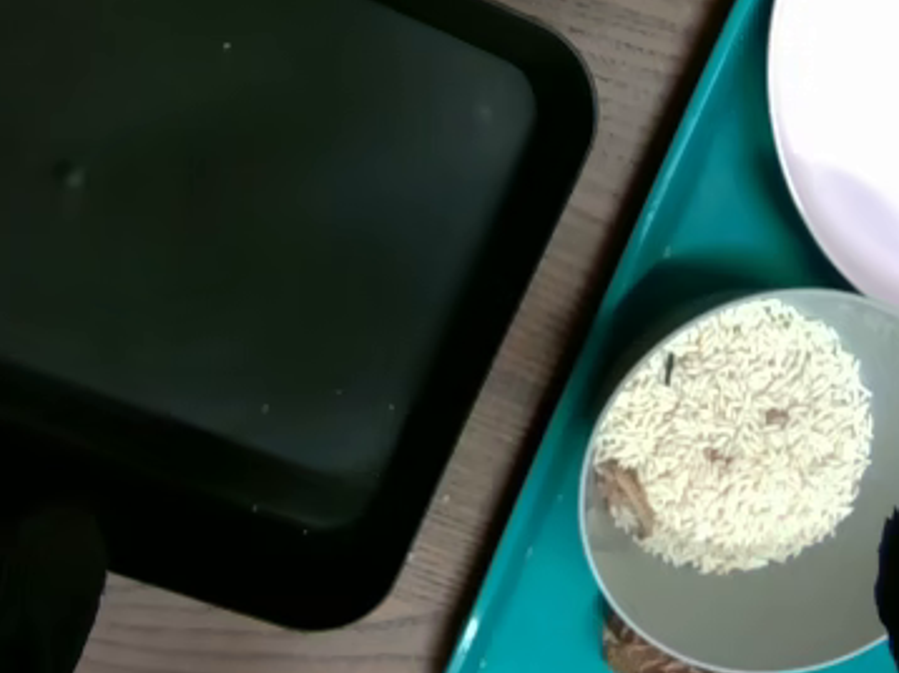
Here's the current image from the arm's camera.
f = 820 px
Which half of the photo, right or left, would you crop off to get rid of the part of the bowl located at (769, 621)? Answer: right
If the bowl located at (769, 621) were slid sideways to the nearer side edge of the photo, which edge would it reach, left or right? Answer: right
